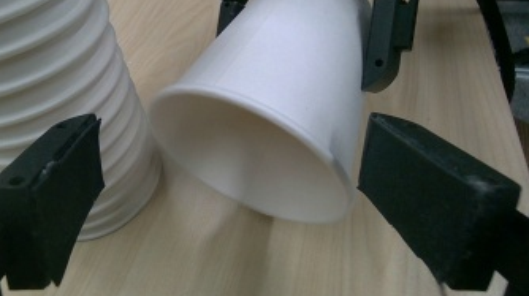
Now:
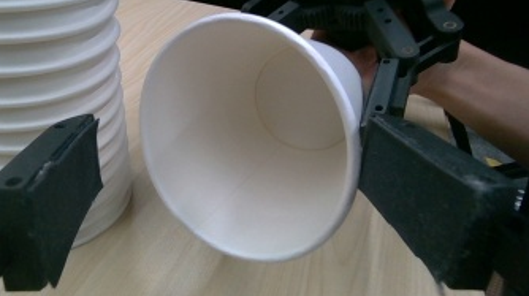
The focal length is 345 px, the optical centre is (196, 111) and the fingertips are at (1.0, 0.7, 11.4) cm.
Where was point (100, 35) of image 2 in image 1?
[88, 23]
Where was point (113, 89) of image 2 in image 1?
[117, 73]
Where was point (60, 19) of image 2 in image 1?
[40, 21]
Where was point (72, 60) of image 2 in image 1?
[65, 60]
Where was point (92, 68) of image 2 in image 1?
[89, 61]
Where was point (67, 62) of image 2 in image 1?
[60, 64]
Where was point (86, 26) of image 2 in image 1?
[70, 20]
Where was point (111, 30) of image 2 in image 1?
[99, 13]
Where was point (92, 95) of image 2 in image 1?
[96, 88]
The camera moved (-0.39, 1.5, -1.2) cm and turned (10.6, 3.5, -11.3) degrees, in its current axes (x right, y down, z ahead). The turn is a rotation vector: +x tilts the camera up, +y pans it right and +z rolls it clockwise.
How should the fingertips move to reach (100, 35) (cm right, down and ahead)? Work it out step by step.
Same point in image 1: (88, 23)
Lens distortion: small
Without the rotation = (88, 23) rotated by (-10.6, -3.5, 11.3) degrees = (82, 66)
Disparity in y = 66 − 35 = 31 px
Pixels from centre = 66 − 111 = -45 px
Depth = (focal length × move down − pixels from centre × move ahead) ÷ disparity = (345 × 1.5 − (-45) × (-1.2)) ÷ 31 = (517.5 − 54) ÷ 31 = 463.5 ÷ 31 = 15.0 cm
Right of the camera = (x − centre x) × depth ÷ focal length = (100 − 196) × 15.0 ÷ 345 = -4.2 cm
Down from the camera = (y − centre y) × depth ÷ focal length = (35 − 111) × 15.0 ÷ 345 = -3.3 cm
Offset = (right, down, depth) − fingertips = (-4.2, -3.3, 15.0) − (1.0, 0.7, 11.4) = (-5.2, -4.0, 3.6) cm
Is that point where the fingertips would close? no
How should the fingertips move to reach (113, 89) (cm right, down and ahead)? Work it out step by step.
Same point in image 1: (117, 73)
Lens distortion: small
Without the rotation = (117, 73) rotated by (-10.6, -3.5, 11.3) degrees = (98, 120)
Disparity in y = 120 − 89 = 31 px
Pixels from centre = 120 − 111 = 9 px
Depth = (focal length × move down − pixels from centre × move ahead) ÷ disparity = (345 × 1.5 − 9 × (-1.2)) ÷ 31 = (517.5 − (-10.8)) ÷ 31 = 528.3 ÷ 31 = 17.0 cm
Right of the camera = (x − centre x) × depth ÷ focal length = (113 − 196) × 17.0 ÷ 345 = -4.1 cm
Down from the camera = (y − centre y) × depth ÷ focal length = (89 − 111) × 17.0 ÷ 345 = -1.1 cm
Offset = (right, down, depth) − fingertips = (-4.1, -1.1, 17.0) − (1.0, 0.7, 11.4) = (-5.1, -1.8, 5.6) cm
Is that point where the fingertips would close? no
